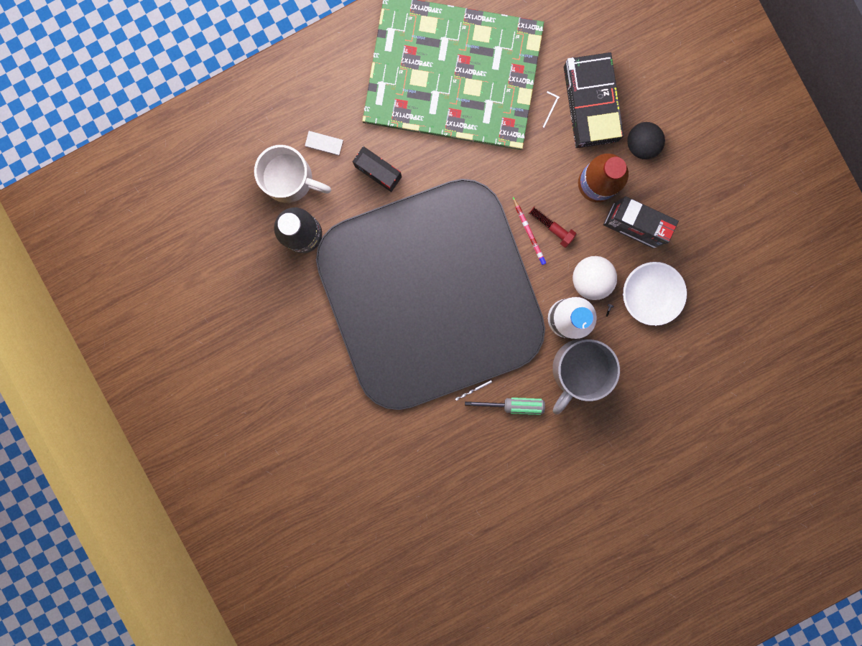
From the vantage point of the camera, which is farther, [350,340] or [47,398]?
[350,340]

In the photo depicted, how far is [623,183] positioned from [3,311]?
0.882 metres

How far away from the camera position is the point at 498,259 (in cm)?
234.2

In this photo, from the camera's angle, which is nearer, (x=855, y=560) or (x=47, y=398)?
(x=47, y=398)

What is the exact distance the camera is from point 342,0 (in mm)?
2947

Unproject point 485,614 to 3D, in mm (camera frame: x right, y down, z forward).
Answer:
(84, 448, 2344)

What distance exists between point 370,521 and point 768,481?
616mm

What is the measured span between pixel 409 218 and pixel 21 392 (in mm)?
687

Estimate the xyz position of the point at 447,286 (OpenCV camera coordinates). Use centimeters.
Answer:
(2.5, -5.6, 234.2)

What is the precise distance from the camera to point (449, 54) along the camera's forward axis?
232.0cm

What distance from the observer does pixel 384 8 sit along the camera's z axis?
7.612ft

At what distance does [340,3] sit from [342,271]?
31.91 inches

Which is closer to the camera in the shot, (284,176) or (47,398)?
(47,398)

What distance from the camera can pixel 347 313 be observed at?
2342mm

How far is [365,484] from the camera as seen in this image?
2.345 metres

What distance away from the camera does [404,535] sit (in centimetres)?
234.4

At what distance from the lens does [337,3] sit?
2.947m
